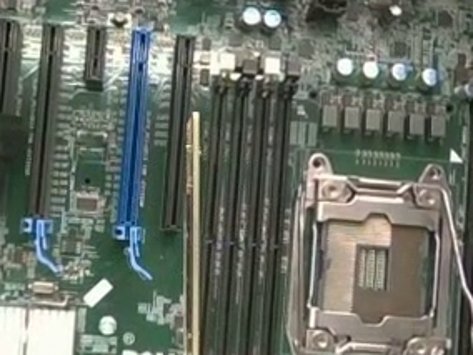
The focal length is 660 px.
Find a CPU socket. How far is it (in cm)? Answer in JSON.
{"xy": [373, 250], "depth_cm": 30.6}
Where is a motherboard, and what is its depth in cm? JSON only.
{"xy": [320, 112], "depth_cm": 31.0}
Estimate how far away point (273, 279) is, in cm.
30.3
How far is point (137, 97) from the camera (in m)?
0.300
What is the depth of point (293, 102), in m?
0.310
